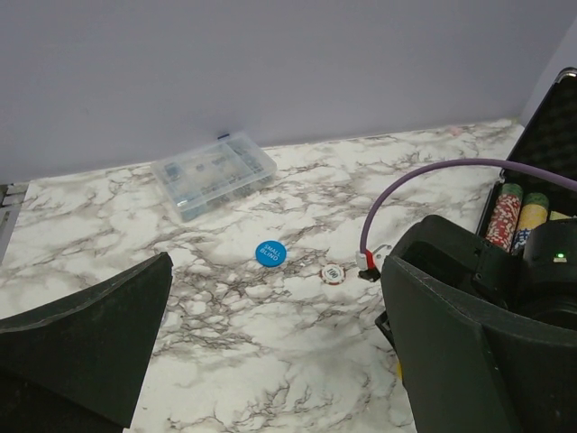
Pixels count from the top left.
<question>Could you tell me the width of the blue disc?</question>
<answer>To fit around the blue disc, the fingers should spread 5.0 centimeters.</answer>
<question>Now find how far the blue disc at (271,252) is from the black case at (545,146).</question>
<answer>The actual distance between the black case at (545,146) and the blue disc at (271,252) is close to 50.6 centimeters.</answer>
